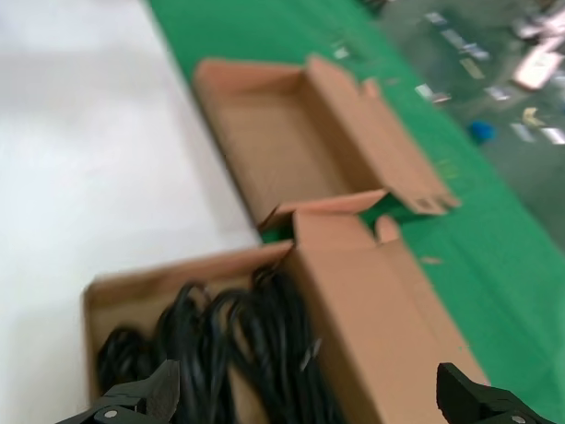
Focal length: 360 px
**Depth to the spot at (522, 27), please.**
I'd say 466.1 cm.

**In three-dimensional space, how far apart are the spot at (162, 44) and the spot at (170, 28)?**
~5.2 cm

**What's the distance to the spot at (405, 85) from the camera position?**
It's 79.9 cm away.

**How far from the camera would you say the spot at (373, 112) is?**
Approximately 67.5 cm.

